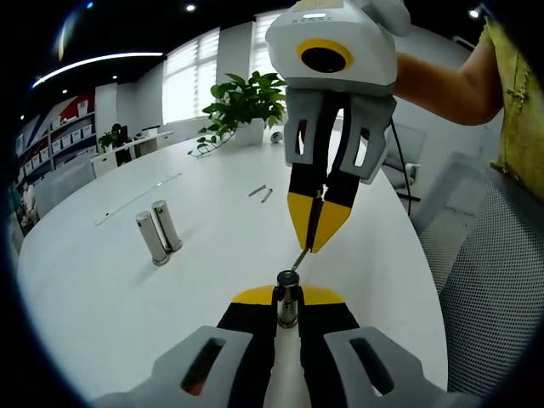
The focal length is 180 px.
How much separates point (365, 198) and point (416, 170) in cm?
140.8

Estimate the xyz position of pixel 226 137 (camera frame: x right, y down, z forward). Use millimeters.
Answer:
(-263, -315, 737)

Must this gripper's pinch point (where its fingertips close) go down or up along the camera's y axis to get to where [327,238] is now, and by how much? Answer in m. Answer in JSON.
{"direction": "up", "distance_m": 0.035}

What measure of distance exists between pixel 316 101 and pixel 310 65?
0.041m

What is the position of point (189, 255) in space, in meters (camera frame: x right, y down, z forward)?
(-0.116, 0.059, 0.189)

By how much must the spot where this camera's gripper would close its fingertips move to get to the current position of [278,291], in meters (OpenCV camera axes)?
(-0.007, -0.005, -0.011)

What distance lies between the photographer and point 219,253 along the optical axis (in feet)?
0.646

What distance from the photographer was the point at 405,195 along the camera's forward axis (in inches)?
75.82

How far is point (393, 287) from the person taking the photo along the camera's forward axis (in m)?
0.152

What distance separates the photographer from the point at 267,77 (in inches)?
24.56

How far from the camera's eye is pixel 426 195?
0.250 metres

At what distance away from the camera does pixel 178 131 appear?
9.498ft

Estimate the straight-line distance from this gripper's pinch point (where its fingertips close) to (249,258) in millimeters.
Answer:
89

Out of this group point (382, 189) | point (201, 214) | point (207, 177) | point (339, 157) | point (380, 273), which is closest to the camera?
point (339, 157)

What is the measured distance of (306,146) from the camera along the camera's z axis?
12.4 centimetres

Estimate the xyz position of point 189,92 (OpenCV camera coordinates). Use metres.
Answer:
(-1.793, -2.152, 2.496)

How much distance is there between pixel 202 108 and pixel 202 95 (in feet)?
0.801

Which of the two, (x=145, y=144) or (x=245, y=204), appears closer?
(x=245, y=204)

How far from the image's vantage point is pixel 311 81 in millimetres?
95

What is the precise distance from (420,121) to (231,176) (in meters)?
2.296

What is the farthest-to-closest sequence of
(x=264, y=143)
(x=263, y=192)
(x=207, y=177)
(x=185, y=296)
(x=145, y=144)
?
(x=145, y=144), (x=264, y=143), (x=207, y=177), (x=263, y=192), (x=185, y=296)

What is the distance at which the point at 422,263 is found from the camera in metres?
0.175

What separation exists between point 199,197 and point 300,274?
0.249m

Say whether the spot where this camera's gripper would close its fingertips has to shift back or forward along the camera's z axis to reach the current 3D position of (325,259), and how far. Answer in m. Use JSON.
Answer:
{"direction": "forward", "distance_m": 0.080}

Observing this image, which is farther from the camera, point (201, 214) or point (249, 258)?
point (201, 214)

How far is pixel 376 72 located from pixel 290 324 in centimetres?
18.2

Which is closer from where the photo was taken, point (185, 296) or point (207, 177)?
point (185, 296)
